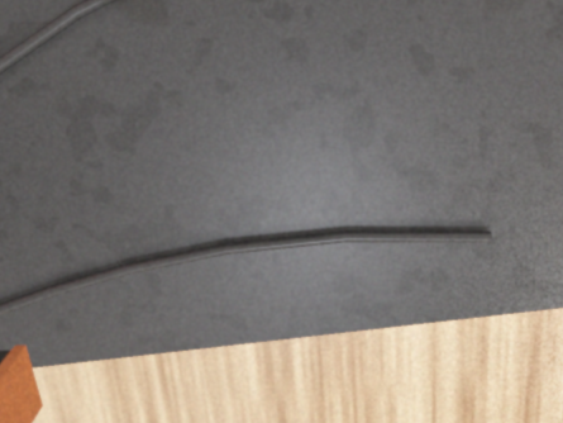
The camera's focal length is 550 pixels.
Does the hand's line of travel pass the spot at pixel x=443, y=184 at a distance of 2.6 cm or less? True or false? -> false
How far do the arm's fingertips sit from the spot at pixel x=496, y=343? [centimetres] -> That's about 13.6 cm.
Say whether the spot at pixel x=185, y=342 is less than 30 cm from the pincer tips. True or false? -> true
Robot, how far forward along the approach axis is the spot at pixel x=443, y=184 from your fingertips? [centimetres] -> Still 9.8 cm.
